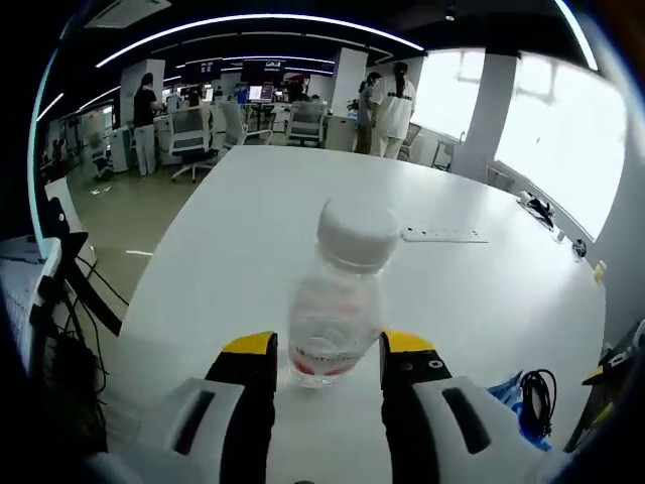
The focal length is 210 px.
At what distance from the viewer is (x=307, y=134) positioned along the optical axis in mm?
2682

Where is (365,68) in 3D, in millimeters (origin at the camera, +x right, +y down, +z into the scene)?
(940, -4439, 4088)

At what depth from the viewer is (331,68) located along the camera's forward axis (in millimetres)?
4256

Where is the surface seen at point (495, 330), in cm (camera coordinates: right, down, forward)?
(26.3, 14.2, 23.5)

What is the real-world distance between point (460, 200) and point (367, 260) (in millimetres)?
764

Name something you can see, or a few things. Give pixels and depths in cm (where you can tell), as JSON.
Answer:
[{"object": "water bottle", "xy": [338, 303]}, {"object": "office chairs", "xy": [191, 136], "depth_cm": 175.8}]

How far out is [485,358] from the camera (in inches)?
7.79

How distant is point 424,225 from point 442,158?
288.7cm

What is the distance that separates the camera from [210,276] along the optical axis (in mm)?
252

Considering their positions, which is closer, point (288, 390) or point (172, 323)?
point (288, 390)

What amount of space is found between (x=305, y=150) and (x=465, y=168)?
4.453 feet

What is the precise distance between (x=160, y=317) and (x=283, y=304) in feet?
0.529

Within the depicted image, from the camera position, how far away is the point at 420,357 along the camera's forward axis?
0.072m

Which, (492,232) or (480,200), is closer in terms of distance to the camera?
(492,232)

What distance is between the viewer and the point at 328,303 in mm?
81

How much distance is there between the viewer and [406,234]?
15.88 inches

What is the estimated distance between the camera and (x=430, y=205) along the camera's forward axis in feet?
1.811

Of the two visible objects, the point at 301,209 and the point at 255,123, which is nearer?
the point at 301,209
